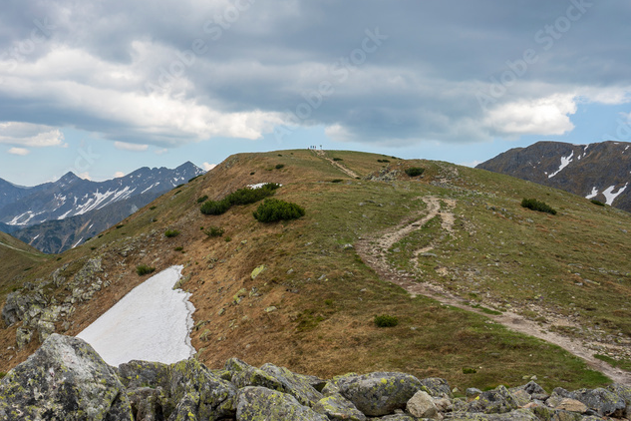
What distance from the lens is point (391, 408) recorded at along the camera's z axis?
15.1m

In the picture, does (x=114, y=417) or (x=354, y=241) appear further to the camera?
(x=354, y=241)

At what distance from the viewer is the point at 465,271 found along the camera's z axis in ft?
117

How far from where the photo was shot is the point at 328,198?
52907 millimetres

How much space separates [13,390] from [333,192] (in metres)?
49.3

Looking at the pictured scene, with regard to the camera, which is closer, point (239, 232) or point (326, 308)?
point (326, 308)

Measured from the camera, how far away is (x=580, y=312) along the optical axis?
28.9 meters

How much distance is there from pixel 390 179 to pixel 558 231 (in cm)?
3215

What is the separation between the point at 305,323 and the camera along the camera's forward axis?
28023 mm

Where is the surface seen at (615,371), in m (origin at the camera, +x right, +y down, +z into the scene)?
(14.32, 7.98, 21.25)

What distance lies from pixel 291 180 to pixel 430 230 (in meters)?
29.5

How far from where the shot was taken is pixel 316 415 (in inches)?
475

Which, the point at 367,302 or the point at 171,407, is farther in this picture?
the point at 367,302

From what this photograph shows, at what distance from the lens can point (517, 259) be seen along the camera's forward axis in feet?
124

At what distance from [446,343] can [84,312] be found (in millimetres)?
44132

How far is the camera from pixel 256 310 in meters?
31.4

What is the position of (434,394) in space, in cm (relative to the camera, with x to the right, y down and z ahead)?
(479, 770, 1697)

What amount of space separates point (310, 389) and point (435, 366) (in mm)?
9272

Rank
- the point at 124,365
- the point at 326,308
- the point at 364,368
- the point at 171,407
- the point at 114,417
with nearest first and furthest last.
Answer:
the point at 114,417 < the point at 171,407 < the point at 124,365 < the point at 364,368 < the point at 326,308

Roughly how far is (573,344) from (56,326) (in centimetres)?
5198

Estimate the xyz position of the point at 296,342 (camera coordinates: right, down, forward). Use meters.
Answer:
(-1.38, 8.85, 26.17)

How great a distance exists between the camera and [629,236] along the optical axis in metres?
47.5

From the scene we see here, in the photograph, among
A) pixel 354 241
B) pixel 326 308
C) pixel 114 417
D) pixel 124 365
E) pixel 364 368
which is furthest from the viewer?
pixel 354 241
